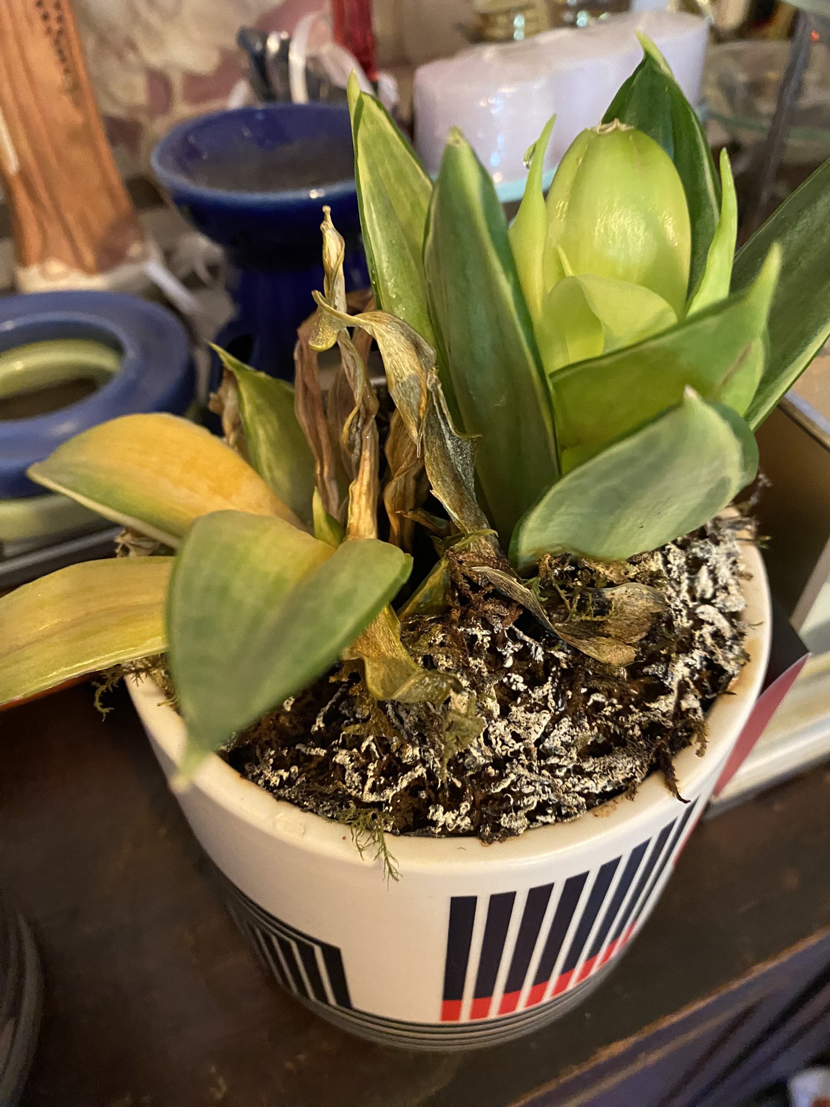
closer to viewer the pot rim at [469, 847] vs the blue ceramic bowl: The pot rim
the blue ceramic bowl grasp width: 73 millimeters
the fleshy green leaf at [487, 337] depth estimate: 187 millimeters
